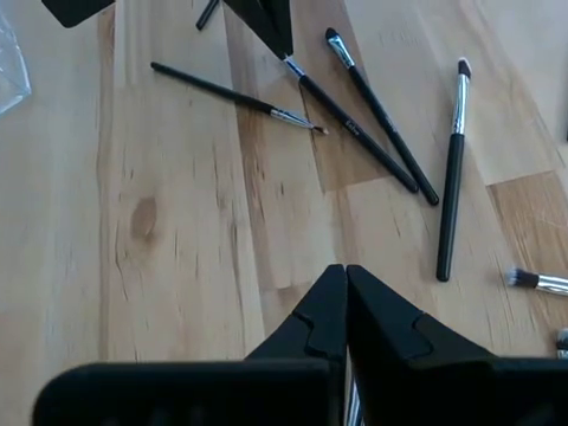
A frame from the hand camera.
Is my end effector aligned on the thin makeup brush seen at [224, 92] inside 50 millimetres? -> no
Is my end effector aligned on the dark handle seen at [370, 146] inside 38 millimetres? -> yes
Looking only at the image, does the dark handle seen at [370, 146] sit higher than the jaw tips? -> yes
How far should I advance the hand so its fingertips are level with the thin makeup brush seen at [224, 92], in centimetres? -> ~17.0 centimetres
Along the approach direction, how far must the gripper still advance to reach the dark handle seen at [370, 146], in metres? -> ~0.126 metres
